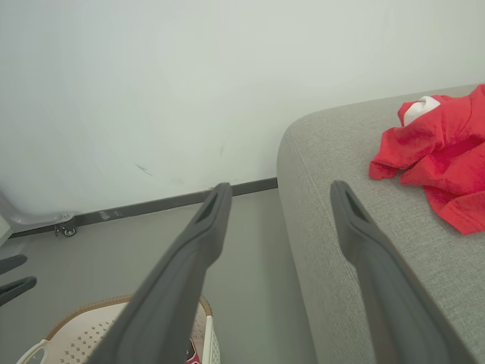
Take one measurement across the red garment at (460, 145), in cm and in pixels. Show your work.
Physical size ≈ 13.2 cm
Endpoints: (449, 97), (480, 231)
Apparent size = √((480 − 449)² + (231 − 97)²) = 138 px
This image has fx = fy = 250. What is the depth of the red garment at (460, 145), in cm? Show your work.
Depth = focal length × physical size ÷ apparent size = 250 × 13.2 ÷ 138 = 23.9 cm
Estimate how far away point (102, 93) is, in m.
0.672
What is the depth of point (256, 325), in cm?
55.2
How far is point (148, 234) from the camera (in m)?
0.825
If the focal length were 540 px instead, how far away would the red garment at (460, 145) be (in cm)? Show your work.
Depth = focal length × physical size ÷ apparent size = 540 × 13.2 ÷ 138 = 51.7 cm
